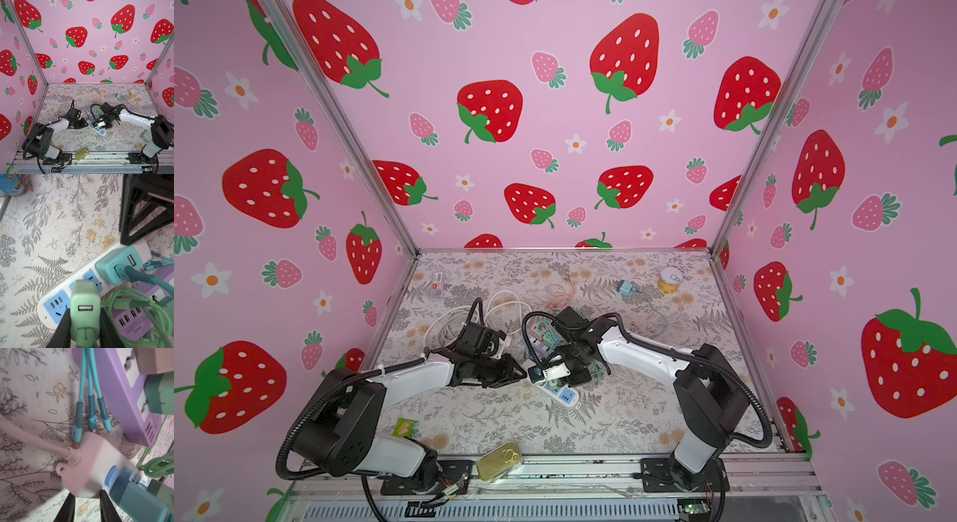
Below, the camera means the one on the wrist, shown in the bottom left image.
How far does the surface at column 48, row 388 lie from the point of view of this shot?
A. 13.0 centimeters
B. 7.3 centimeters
B
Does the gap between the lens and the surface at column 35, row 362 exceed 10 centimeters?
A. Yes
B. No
B
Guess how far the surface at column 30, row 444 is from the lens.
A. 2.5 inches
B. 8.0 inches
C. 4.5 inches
A
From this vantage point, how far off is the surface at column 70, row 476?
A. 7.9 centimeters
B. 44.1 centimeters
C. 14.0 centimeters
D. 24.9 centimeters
A
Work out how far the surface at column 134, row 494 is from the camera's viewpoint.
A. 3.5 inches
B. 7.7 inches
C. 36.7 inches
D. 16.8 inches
A
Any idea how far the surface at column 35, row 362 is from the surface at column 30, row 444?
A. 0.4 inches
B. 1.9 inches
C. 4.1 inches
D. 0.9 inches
B
